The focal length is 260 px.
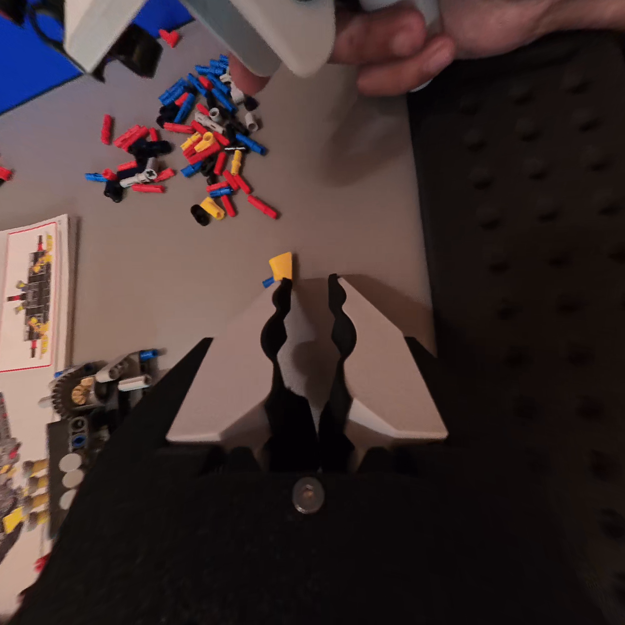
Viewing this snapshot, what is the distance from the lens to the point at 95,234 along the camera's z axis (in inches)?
7.59

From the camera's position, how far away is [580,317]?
11.2cm

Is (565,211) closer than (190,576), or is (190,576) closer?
(190,576)

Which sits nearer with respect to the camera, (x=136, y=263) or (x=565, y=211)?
(x=565, y=211)

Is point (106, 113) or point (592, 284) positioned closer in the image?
point (592, 284)

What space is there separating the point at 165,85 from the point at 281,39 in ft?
0.59

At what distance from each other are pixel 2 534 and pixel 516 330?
0.32 meters

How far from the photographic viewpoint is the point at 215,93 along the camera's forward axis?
18.6 centimetres

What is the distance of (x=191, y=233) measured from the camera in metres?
0.18

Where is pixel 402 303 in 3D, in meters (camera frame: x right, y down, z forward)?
(0.050, -0.005, 0.146)

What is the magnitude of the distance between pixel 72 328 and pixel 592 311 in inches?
11.71

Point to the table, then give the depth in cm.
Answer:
(169, 270), 17.7 cm

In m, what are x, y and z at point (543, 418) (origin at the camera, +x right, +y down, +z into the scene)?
(0.097, 0.044, 0.110)

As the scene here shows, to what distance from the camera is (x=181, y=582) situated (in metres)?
0.04

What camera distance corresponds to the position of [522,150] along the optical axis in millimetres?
128

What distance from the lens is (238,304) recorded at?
0.16m

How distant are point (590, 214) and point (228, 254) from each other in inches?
7.38

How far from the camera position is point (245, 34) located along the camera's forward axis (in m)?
0.10
